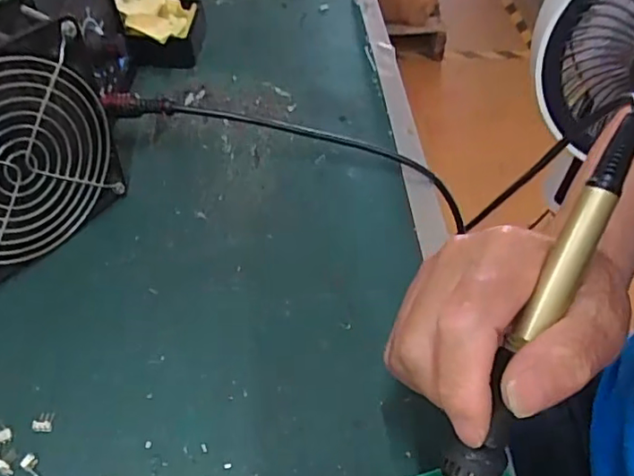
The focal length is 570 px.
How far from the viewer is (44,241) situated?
0.338 meters

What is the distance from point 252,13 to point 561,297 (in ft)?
1.478

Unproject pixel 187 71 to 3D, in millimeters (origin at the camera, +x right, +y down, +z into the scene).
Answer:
(-107, -136, 489)

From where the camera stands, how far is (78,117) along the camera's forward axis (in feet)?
1.064

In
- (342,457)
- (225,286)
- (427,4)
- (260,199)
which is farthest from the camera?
(427,4)

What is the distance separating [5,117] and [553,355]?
271 millimetres

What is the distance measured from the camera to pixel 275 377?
0.292m

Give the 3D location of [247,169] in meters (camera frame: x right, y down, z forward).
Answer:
(-0.049, -0.046, 0.407)

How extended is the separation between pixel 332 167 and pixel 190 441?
216 millimetres

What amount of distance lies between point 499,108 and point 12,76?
1.775 m

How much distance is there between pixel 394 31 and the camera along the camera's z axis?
197.4cm

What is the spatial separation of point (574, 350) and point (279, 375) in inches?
6.05

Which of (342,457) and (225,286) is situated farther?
(225,286)

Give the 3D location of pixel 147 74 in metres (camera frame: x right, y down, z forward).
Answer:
(-0.138, -0.130, 0.481)

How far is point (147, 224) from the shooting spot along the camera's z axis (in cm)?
36.4

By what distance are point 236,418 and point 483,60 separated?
2.052m

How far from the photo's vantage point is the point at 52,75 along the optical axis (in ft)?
0.979

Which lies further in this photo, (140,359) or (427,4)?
(427,4)

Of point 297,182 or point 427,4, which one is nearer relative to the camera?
point 297,182

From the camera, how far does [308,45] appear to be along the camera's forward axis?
52.9 cm

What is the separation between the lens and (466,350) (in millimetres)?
184

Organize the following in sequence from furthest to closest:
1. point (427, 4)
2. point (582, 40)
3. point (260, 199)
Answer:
point (427, 4) → point (582, 40) → point (260, 199)

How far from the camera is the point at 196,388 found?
286mm
